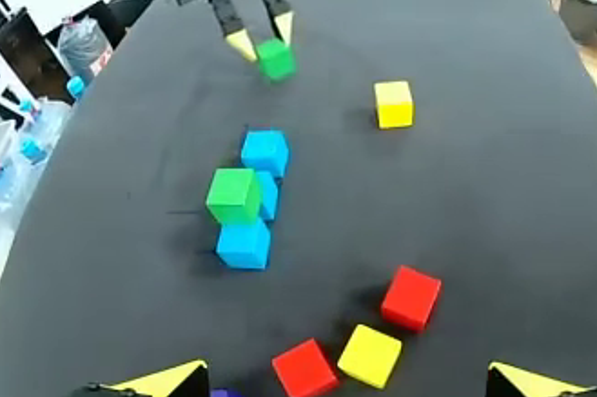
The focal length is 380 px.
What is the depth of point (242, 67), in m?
0.413
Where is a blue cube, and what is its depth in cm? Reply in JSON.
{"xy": [265, 147], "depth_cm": 30.7}
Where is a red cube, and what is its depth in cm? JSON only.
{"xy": [411, 298], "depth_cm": 23.6}
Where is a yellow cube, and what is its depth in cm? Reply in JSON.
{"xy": [371, 352], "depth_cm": 22.2}
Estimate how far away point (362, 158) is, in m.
0.329
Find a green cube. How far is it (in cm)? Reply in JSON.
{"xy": [233, 194], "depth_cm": 25.0}
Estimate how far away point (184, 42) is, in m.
0.466
